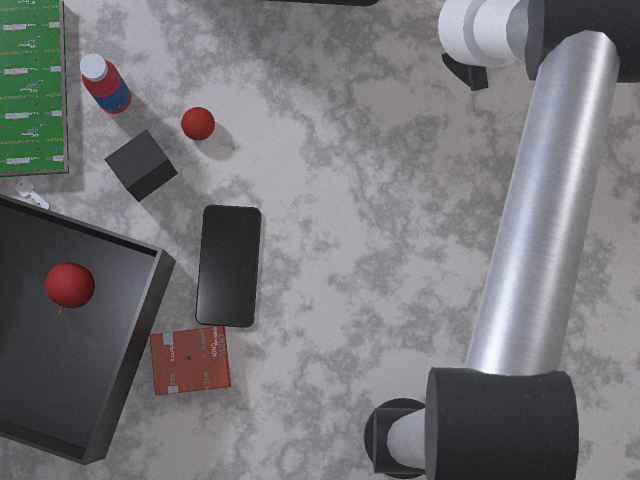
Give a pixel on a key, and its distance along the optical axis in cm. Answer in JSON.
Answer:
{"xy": [28, 190], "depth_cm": 136.6}

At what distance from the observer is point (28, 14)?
1.370 m

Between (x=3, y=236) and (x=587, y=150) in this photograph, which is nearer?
(x=587, y=150)

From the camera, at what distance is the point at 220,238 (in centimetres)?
135.3

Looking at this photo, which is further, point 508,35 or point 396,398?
point 396,398

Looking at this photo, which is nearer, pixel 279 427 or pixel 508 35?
pixel 508 35

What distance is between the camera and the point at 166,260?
128.7 centimetres

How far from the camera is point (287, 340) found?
134.4 cm

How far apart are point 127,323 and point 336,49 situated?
44.4cm

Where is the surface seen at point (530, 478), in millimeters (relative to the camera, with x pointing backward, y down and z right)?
(-609, 136, 120)

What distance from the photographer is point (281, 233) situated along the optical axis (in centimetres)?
136.3

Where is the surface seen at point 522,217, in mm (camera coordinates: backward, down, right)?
(-689, -14, 130)

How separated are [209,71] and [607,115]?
74.4 centimetres

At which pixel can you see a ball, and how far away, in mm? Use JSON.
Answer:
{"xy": [198, 123], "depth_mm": 1339}

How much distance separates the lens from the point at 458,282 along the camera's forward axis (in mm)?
1355

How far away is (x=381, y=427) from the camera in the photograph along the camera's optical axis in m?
1.198

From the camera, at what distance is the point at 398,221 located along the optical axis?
4.480 ft

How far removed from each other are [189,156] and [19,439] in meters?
0.410

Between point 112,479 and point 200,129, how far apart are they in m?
0.447
